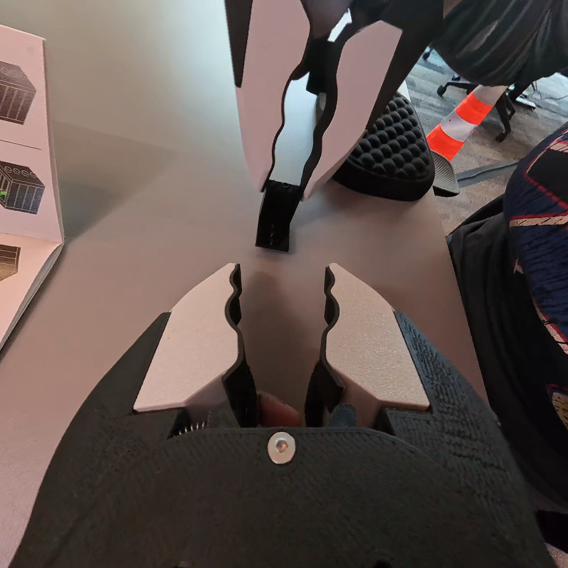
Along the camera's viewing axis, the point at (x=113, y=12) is twenty-seven centimetres out.
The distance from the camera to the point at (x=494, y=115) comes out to two hundred twelve centimetres.
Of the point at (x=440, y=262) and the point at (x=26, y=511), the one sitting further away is the point at (x=440, y=262).
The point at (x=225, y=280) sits eleven centimetres from the camera.
